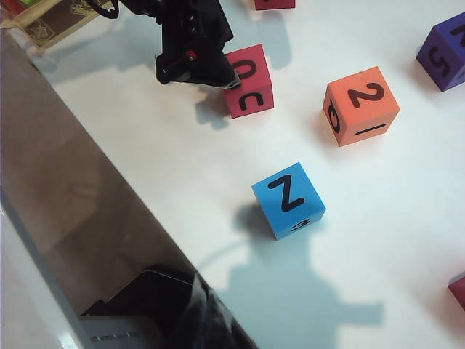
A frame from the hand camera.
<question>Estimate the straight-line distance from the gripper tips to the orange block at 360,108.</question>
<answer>roughly 267 mm</answer>
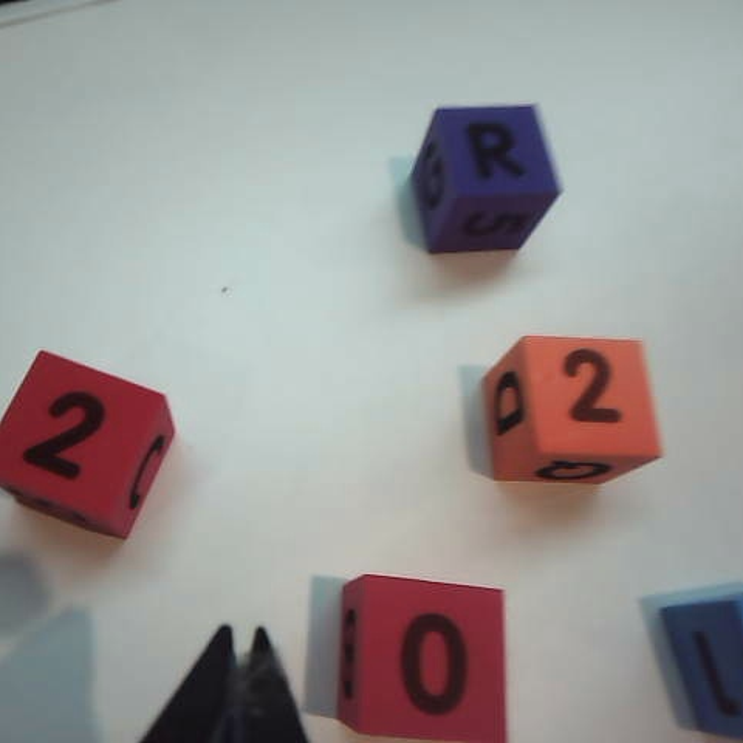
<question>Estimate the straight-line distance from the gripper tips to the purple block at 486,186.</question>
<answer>roughly 269 mm</answer>
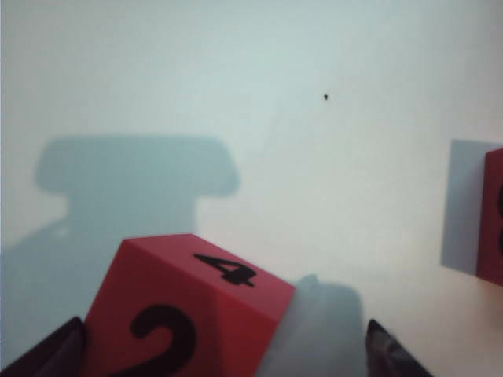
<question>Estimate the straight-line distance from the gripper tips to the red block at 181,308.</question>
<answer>roughly 14 mm</answer>
